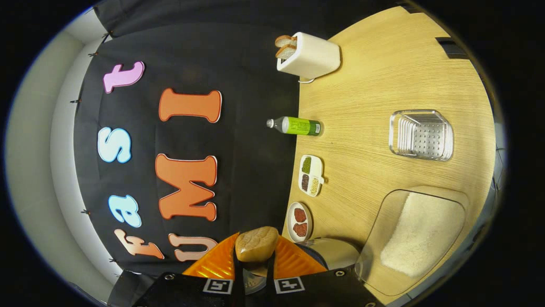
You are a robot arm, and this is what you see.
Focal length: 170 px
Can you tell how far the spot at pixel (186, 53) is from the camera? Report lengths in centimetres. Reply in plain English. The spot at pixel (186, 53) appears at a camera distance of 61.2 cm.
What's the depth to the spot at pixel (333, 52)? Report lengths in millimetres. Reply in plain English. The z-distance from the camera to the spot at pixel (333, 52) is 416 mm.
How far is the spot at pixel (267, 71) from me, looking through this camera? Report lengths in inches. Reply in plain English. Along the camera's viewing axis, the spot at pixel (267, 71) is 29.8 in out.
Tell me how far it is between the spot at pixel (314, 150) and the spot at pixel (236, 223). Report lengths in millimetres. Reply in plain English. In the real scene, the spot at pixel (314, 150) and the spot at pixel (236, 223) are separated by 602 mm, point to point.
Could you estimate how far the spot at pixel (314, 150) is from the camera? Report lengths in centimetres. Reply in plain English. From where the picture was taken, the spot at pixel (314, 150) is about 67.1 cm away.
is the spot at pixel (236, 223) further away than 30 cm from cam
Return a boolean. true
